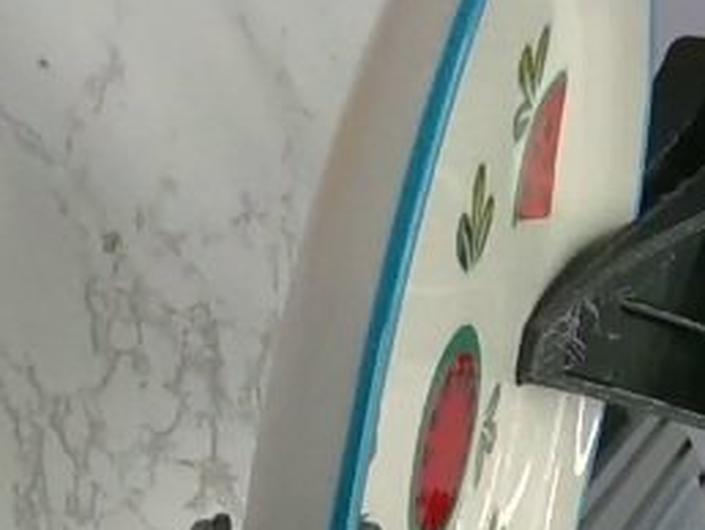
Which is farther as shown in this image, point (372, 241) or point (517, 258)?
point (517, 258)

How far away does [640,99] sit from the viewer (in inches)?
9.76

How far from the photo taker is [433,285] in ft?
0.597

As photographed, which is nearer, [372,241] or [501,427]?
[372,241]

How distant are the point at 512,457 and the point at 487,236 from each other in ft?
0.232

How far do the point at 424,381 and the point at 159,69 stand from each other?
372 mm

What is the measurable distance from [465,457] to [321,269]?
11.9cm

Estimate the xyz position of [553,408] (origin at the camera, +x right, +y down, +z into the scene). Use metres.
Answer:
(0.052, 0.038, 0.279)

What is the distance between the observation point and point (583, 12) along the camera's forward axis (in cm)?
22.2

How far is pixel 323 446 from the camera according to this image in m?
0.102

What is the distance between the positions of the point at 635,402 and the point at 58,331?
247mm

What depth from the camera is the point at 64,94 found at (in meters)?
0.474

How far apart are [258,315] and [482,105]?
0.343m

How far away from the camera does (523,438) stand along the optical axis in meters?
0.259

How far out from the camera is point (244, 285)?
517mm

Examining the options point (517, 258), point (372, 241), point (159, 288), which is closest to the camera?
point (372, 241)

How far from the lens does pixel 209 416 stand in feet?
1.551

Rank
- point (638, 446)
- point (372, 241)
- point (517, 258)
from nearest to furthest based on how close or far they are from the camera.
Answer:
point (372, 241)
point (517, 258)
point (638, 446)

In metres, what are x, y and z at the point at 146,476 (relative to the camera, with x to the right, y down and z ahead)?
(-0.086, 0.088, 0.436)

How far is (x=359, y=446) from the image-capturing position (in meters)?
0.102

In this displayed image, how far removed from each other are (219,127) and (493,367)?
340 mm

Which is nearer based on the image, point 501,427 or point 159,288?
point 501,427

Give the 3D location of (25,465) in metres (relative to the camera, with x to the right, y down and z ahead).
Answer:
(-0.124, 0.076, 0.395)
